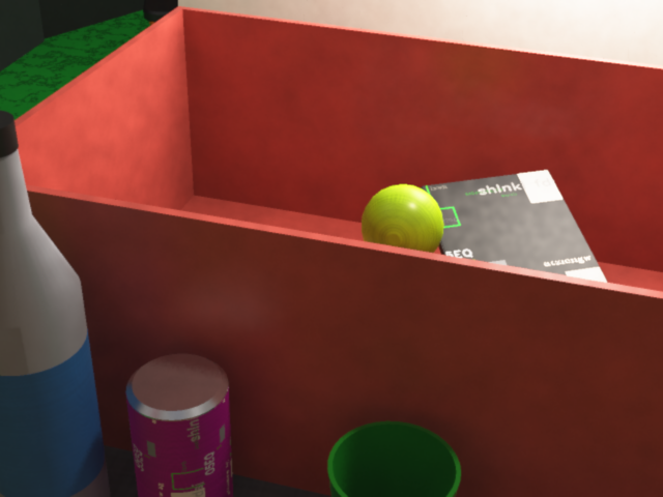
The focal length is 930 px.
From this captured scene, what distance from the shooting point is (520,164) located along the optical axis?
942 mm

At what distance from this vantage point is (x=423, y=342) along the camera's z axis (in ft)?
1.961

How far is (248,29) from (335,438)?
468 mm

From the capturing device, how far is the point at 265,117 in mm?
997

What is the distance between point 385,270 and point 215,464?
17.7 cm

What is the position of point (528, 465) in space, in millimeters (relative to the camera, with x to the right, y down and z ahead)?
(133, 147, 625)

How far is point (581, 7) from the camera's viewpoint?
105.1 cm

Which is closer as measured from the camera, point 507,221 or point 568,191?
point 507,221

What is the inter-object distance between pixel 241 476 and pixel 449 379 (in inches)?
7.73

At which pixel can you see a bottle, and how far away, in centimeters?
[24,331], 55.7 centimeters

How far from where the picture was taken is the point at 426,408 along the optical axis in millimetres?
625

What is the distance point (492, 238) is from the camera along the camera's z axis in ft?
2.637

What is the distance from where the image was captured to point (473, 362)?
0.595 m

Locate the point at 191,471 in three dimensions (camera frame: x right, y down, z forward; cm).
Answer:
(-9.2, 14.6, 61.3)

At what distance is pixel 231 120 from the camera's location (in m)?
1.011

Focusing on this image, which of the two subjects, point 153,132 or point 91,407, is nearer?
point 91,407

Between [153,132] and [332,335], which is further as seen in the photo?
[153,132]

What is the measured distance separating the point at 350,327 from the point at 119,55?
386mm
